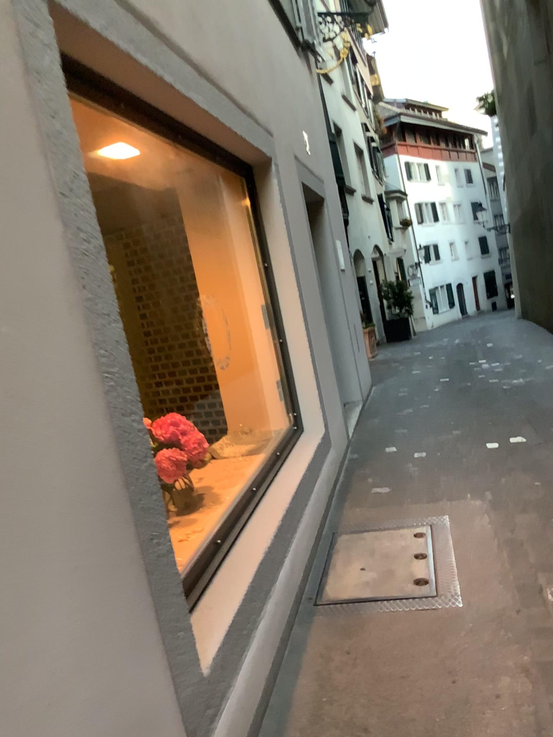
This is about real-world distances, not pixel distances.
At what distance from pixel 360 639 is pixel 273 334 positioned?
2.07 m

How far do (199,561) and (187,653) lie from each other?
663mm

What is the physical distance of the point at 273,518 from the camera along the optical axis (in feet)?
8.61

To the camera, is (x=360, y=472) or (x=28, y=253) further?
(x=360, y=472)

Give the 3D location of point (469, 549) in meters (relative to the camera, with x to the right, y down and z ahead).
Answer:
(0.87, 0.85, 2.74)

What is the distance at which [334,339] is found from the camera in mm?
4891

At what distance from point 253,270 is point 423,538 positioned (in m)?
1.88

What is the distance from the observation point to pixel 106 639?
1188 millimetres

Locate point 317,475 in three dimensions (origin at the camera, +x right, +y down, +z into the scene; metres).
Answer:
(0.23, 0.64, 3.41)

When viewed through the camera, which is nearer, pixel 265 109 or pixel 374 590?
pixel 374 590

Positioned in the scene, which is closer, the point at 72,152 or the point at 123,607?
the point at 123,607

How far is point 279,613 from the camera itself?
2279mm

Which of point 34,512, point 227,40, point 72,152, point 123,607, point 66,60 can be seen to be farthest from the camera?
point 227,40

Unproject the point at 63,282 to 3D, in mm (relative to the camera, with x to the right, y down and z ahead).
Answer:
(-436, -161, 1258)

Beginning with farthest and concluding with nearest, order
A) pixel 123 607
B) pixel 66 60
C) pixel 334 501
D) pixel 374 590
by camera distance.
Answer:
pixel 334 501 > pixel 374 590 > pixel 66 60 > pixel 123 607

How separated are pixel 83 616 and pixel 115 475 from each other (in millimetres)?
302

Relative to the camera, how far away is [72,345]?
125 centimetres

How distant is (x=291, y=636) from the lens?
7.57ft

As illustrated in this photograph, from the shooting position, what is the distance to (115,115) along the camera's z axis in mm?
2045

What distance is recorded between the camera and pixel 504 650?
2.03 meters

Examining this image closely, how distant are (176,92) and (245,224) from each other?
1564 millimetres

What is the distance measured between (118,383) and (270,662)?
50.4 inches

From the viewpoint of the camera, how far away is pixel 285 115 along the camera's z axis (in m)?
4.45
